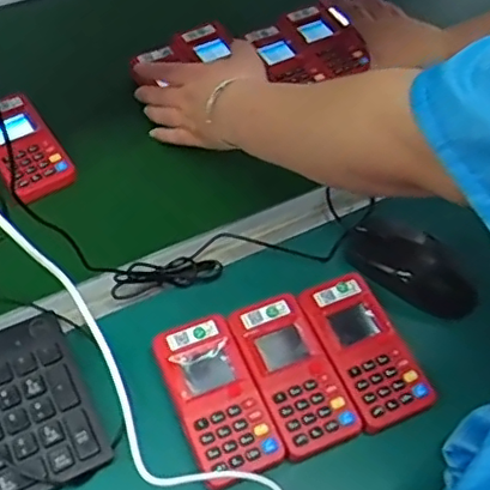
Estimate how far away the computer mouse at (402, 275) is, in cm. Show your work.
Opposite edges: (351, 229), (476, 306)
Physical size: about 12.6 cm
Apparent size = sqrt((476 - 351)^2 + (306 - 229)^2) = 147 px
Focal length: about 690 px
Depth = focal length * physical size / apparent size = 690 * 12.6 / 147 = 59.1 cm
